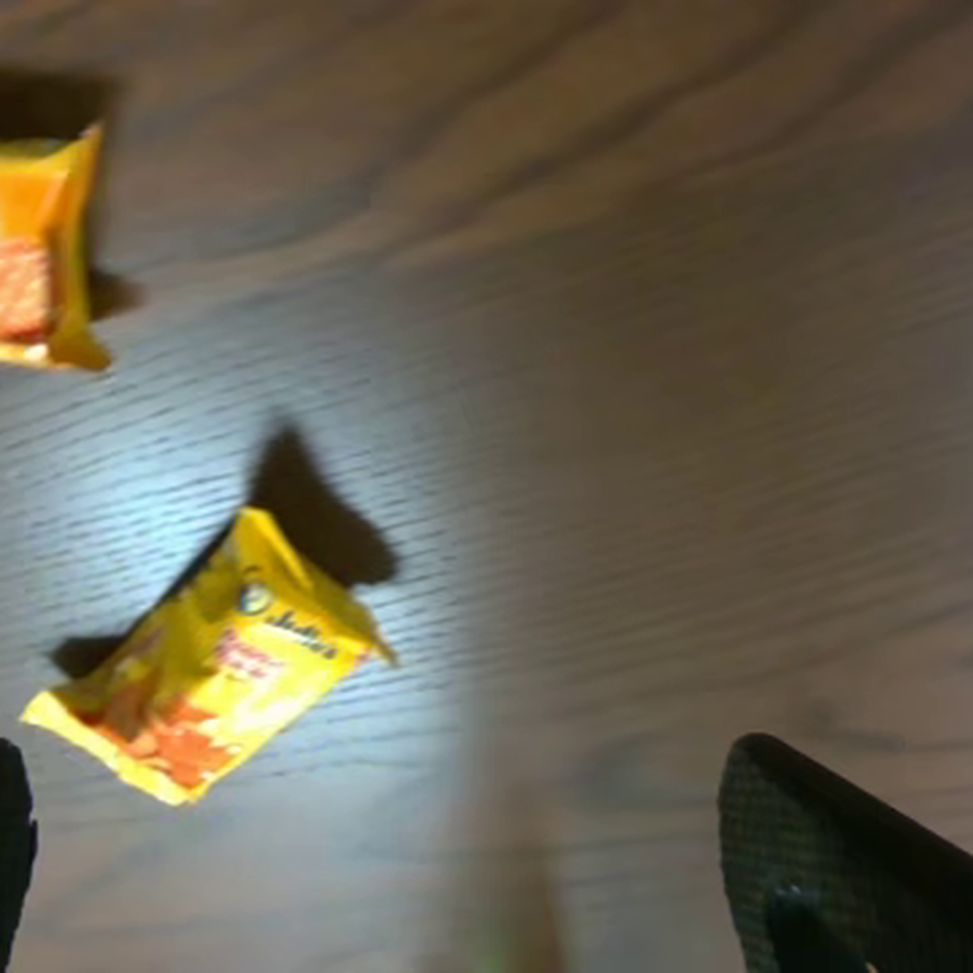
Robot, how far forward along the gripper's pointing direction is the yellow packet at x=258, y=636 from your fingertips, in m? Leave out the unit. 0.133
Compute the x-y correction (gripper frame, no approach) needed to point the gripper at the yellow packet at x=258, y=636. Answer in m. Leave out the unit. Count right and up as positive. [-0.030, -0.070]
